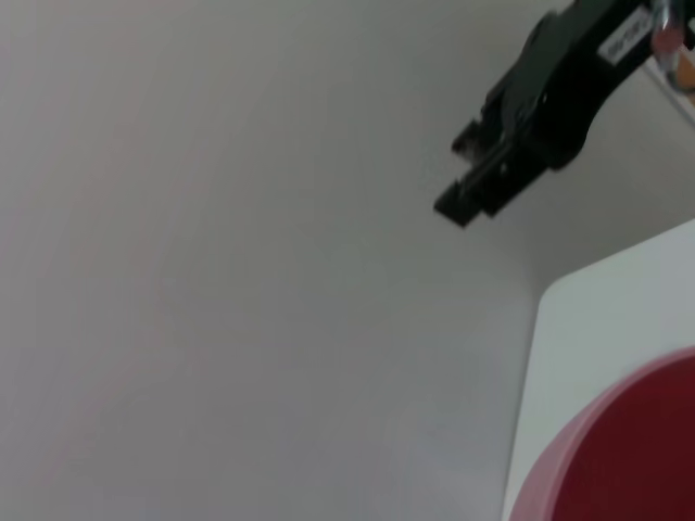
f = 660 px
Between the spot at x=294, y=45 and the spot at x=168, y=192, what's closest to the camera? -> Checking the spot at x=294, y=45 against the spot at x=168, y=192, the one with less depth is the spot at x=168, y=192.
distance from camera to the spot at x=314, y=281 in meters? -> The picture puts the spot at x=314, y=281 at a depth of 0.538 m.
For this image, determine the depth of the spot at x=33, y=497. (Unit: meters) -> The distance between the lens and the spot at x=33, y=497 is 0.362 m.
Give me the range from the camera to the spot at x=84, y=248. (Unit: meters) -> The picture puts the spot at x=84, y=248 at a depth of 0.439 m.
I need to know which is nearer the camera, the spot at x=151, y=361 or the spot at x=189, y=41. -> Between the spot at x=151, y=361 and the spot at x=189, y=41, the lens is nearest to the spot at x=151, y=361.
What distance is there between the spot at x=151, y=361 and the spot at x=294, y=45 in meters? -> The spot at x=151, y=361 and the spot at x=294, y=45 sit about 0.357 m from each other.
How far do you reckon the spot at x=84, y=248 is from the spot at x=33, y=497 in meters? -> Measured in 3D, the distance from the spot at x=84, y=248 to the spot at x=33, y=497 is 0.158 m.
